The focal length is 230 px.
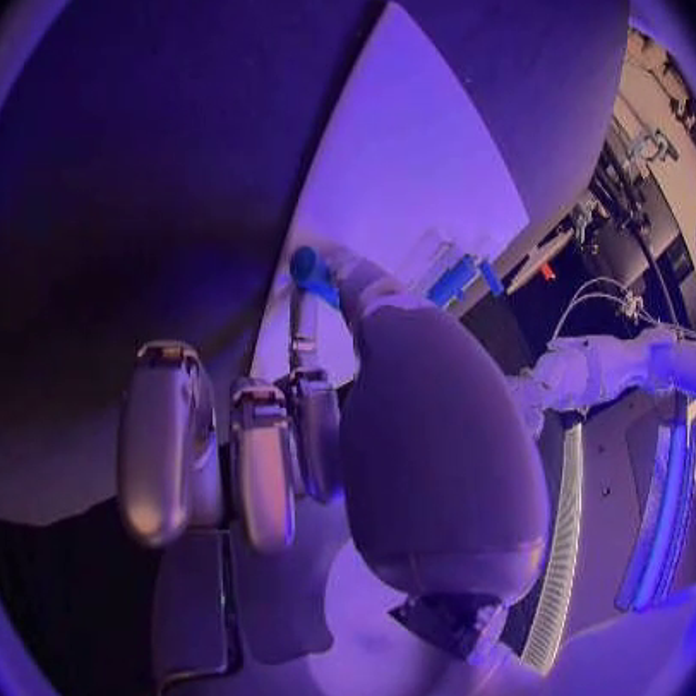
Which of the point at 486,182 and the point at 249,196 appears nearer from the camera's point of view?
the point at 249,196

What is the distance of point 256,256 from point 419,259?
0.124 m

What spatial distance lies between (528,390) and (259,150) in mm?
462

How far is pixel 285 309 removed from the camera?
0.456 feet

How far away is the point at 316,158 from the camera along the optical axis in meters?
0.075

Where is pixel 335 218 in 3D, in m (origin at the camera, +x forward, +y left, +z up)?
(0.103, 0.006, 0.050)

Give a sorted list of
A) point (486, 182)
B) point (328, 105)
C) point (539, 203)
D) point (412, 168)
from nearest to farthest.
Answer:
point (328, 105) → point (412, 168) → point (486, 182) → point (539, 203)

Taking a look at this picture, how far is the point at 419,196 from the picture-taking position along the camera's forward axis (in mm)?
121

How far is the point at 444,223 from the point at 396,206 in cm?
6.5

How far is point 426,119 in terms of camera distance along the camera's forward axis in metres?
0.079

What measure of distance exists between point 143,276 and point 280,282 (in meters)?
0.068

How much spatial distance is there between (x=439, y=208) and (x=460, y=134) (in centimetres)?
4.9

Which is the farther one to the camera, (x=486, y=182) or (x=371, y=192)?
(x=486, y=182)

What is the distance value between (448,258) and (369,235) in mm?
85

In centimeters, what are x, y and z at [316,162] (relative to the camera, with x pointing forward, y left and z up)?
(7.6, 1.2, 5.6)

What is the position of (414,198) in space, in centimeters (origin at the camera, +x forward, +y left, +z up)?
(11.9, -3.8, 6.9)

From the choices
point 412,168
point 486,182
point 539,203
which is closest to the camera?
point 412,168

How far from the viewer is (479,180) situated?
0.439 ft

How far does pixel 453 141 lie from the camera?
0.095 meters

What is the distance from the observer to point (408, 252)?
0.167 m

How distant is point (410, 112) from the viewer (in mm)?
73

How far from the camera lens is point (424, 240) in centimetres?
16.5

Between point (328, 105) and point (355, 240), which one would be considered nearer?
point (328, 105)
